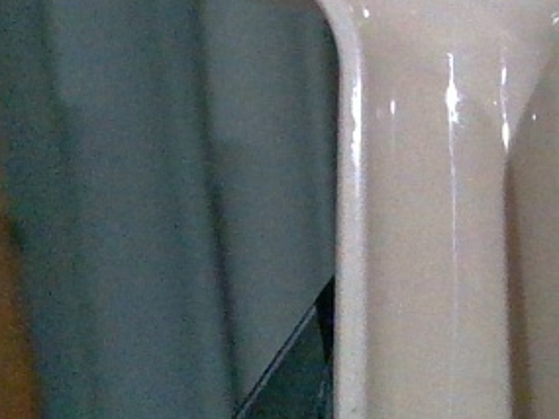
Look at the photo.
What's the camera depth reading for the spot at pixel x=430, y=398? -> 8.6 centimetres.
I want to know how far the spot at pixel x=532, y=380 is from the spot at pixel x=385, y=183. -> 2.8 centimetres.
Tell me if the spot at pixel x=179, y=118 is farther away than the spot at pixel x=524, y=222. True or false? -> True.
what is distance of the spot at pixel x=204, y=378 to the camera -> 76.8 centimetres.
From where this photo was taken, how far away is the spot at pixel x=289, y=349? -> 8.7 centimetres.
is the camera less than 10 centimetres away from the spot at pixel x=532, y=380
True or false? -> True.
